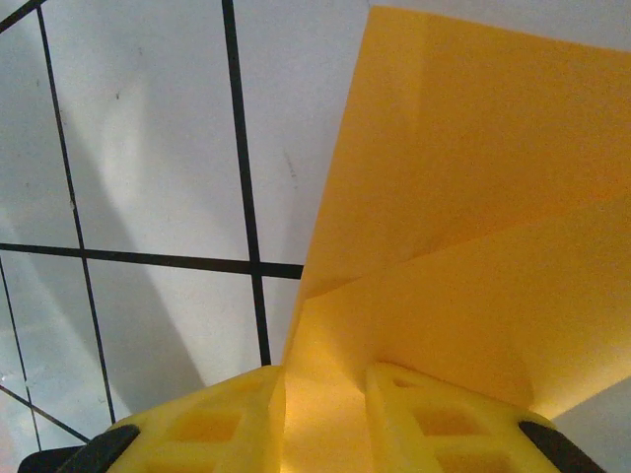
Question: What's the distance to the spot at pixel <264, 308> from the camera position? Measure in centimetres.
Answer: I'd estimate 11.1cm.

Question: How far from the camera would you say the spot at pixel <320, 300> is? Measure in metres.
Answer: Looks like 0.093m.

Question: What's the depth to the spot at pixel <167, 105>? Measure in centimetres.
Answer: The spot at pixel <167, 105> sits about 11.9cm away.

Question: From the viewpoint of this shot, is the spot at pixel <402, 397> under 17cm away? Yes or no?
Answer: Yes

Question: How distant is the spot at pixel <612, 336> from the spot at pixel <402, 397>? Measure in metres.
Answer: 0.037m

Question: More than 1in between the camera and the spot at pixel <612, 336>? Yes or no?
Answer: Yes

